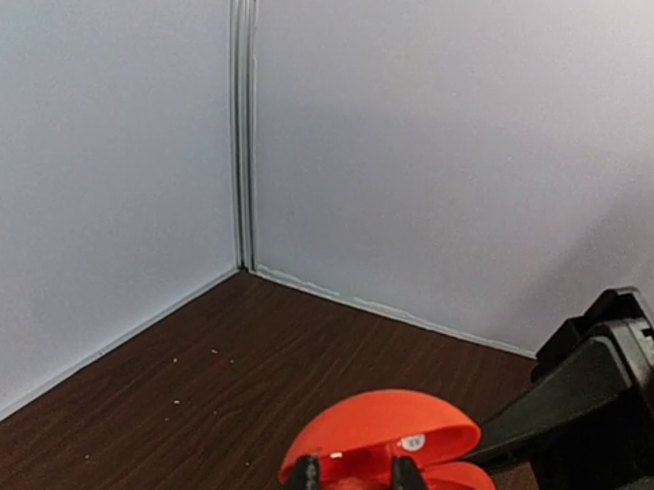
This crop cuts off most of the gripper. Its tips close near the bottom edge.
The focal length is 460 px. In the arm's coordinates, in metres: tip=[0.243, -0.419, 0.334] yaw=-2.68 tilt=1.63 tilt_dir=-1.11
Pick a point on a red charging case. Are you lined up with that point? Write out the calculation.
Red charging case: pixel (372, 429)
Where the gripper would land if lowered straight down: (354, 478)
Error right in the image ≈ 0.004 m
Error up in the image ≈ 0.007 m
Image right, in the arm's axes = (cos(yaw), sin(yaw)) = (cos(-2.68), sin(-2.68)) = (-0.895, -0.445)
Image up, in the arm's axes = (-sin(yaw), cos(yaw)) = (0.445, -0.895)
Move = error right × image right + error up × image up = 0.004 × (-0.895, -0.445) + 0.007 × (0.445, -0.895) = (0.000, -0.008) m
Target = tip + move = (0.243, -0.419) + (0.000, -0.008) = (0.243, -0.427) m
Distance to move = √(0.000² + (-0.008)²) = 0.008 m
Lined up (within 0.02 m)? 0.008 < 0.02, so yes
